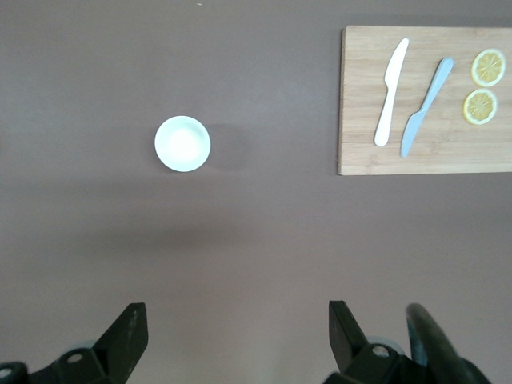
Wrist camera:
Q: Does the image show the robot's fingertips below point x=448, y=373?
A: No
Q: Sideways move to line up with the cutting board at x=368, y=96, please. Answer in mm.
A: Right by 195 mm
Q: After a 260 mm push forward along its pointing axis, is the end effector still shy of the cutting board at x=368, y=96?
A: Yes
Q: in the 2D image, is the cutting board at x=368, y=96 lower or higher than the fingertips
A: Higher
